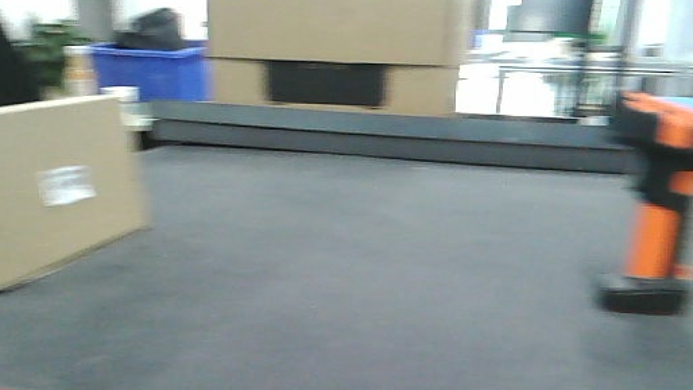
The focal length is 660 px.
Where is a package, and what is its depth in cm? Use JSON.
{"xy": [46, 180], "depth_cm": 63.6}
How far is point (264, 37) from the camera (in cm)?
132.7
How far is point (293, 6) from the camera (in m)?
1.295
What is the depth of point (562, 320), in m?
0.560
